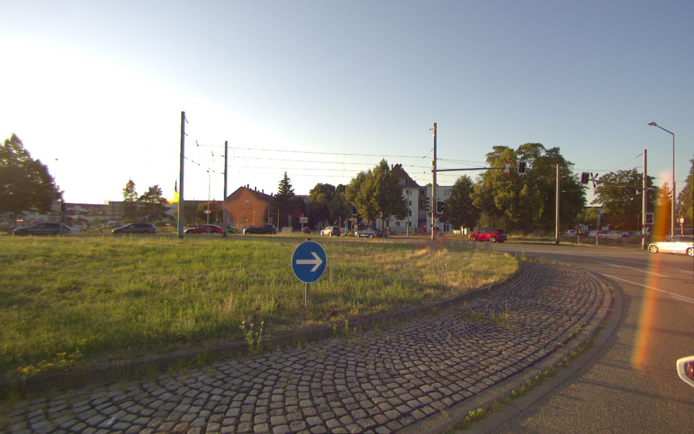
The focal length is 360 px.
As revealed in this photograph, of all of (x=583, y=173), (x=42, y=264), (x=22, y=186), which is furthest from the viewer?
(x=22, y=186)

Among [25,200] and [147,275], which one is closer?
[147,275]

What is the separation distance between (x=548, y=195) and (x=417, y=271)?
58521mm

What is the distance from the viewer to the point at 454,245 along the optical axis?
1815 cm

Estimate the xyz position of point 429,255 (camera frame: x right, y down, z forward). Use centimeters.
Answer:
(297, 129, 1323)

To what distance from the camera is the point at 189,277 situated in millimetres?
6713

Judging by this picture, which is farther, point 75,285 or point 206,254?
point 206,254

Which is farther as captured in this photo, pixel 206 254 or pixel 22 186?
pixel 22 186

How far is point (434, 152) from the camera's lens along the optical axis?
26.4m

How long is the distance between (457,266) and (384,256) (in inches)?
101

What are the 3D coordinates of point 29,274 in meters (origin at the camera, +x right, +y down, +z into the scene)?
(-6.25, 1.03, 6.95)

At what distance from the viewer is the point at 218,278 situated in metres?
6.89

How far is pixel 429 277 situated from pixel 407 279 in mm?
473

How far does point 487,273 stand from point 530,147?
47.7 m

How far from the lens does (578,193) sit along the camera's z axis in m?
58.5

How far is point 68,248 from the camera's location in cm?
1119

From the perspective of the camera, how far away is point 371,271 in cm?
826

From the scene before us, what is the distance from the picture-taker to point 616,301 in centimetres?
691

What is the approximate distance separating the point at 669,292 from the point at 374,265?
6.82 meters

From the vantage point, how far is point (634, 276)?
10663 millimetres

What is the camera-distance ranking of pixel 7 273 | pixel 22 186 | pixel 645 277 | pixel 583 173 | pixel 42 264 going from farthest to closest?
pixel 22 186 → pixel 583 173 → pixel 645 277 → pixel 42 264 → pixel 7 273

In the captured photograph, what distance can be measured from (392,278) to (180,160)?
21675 mm

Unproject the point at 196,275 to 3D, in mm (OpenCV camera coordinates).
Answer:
(-3080, 1083, 7134)
